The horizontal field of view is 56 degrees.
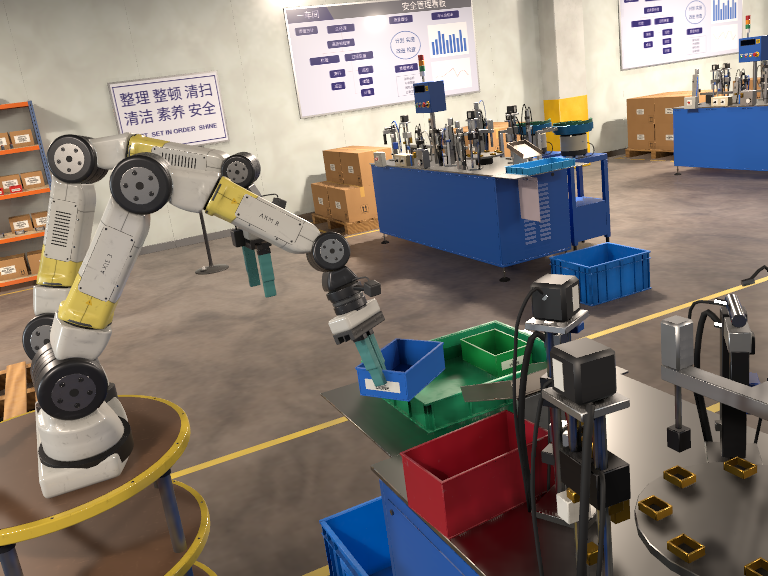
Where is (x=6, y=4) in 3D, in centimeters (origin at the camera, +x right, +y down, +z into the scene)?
(-377.1, -283.2, 725.1)

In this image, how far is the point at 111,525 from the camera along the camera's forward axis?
5.349 feet

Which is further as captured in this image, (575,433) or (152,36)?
(152,36)

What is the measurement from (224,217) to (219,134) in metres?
7.46

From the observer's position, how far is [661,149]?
1018.3 centimetres

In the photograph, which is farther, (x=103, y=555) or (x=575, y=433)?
(x=103, y=555)

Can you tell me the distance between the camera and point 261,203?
1.30m

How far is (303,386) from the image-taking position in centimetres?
398.9

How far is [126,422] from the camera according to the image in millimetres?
1447

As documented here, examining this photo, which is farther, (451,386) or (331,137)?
(331,137)

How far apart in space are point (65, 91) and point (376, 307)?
7.37m

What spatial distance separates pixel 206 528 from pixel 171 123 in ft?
23.81

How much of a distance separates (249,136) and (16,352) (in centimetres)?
413.5

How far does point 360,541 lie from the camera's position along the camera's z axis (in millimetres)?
2344

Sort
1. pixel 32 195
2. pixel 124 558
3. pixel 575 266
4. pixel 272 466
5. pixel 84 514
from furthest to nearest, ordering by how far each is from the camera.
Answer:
pixel 32 195 > pixel 575 266 > pixel 272 466 > pixel 124 558 > pixel 84 514

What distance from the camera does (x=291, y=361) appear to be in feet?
14.38

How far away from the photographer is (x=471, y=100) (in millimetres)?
9795

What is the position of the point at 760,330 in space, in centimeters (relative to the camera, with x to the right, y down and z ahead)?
(203.5, 23.0, 392.3)

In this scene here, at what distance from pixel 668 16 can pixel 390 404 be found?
11.09m

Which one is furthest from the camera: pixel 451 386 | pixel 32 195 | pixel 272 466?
pixel 32 195

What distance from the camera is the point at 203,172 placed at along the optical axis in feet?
4.21

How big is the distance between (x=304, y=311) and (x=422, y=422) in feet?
12.41

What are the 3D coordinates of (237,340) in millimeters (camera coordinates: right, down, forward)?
(-989, 354, 4898)
